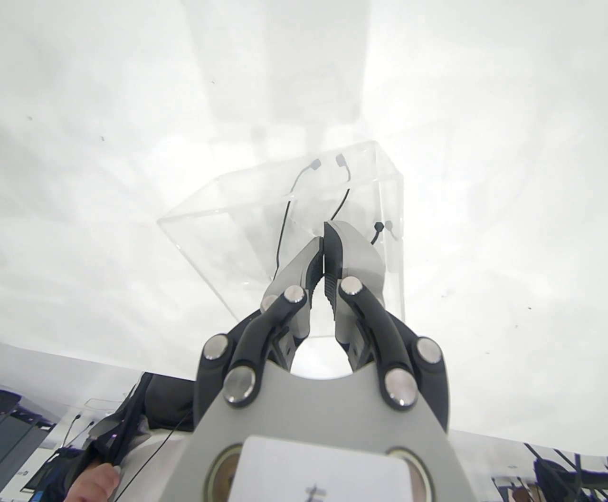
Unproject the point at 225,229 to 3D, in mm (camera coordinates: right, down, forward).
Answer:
(-62, -3, 136)

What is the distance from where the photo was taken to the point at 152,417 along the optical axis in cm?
71.9

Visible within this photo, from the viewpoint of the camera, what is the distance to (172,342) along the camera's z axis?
232 millimetres

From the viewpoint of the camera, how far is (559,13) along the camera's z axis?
0.072 metres

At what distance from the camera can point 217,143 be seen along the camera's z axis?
105mm

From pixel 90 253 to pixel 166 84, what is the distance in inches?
5.71

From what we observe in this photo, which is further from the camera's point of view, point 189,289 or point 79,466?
point 79,466

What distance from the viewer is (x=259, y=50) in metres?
0.084

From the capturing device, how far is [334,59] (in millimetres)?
84

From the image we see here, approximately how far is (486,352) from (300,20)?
27.9 centimetres

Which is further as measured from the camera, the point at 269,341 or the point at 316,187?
the point at 316,187

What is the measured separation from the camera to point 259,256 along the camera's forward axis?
14.8cm

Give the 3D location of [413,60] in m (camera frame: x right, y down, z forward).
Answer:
(0.035, -0.068, 0.083)

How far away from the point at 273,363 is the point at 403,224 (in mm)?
99

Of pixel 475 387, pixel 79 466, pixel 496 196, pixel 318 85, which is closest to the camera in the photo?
pixel 318 85

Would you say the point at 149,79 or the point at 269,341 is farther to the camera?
the point at 149,79

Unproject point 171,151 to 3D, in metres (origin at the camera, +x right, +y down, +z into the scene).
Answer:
(-0.078, -0.043, 0.109)

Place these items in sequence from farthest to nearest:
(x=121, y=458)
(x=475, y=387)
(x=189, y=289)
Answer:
1. (x=121, y=458)
2. (x=475, y=387)
3. (x=189, y=289)

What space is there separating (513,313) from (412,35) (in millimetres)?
198

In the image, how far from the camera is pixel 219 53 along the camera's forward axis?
0.085m

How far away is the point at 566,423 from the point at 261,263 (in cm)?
48.2

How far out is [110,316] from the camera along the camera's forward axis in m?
0.207

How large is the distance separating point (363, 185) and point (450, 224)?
0.058 meters
